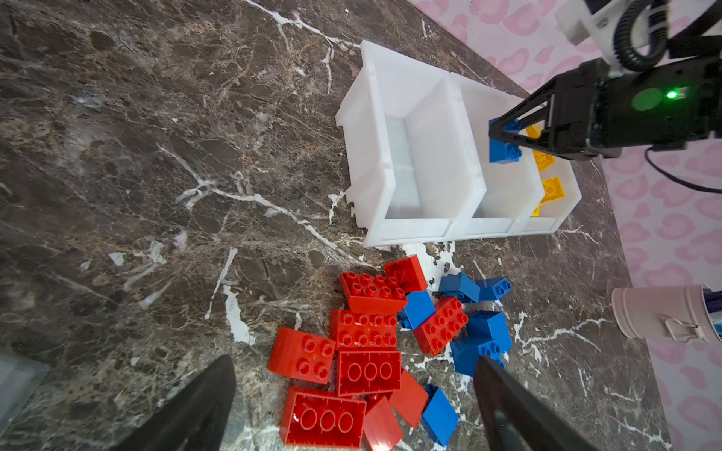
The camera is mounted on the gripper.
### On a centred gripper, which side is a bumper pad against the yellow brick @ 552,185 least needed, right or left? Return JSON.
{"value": "left"}

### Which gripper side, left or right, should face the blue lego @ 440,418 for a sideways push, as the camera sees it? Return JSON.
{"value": "right"}

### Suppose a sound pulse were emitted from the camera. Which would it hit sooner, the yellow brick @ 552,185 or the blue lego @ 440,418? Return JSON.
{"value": "the blue lego"}

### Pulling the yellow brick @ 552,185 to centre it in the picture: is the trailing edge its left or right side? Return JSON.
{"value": "right"}

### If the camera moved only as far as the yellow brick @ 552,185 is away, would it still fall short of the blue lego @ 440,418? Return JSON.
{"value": "no"}

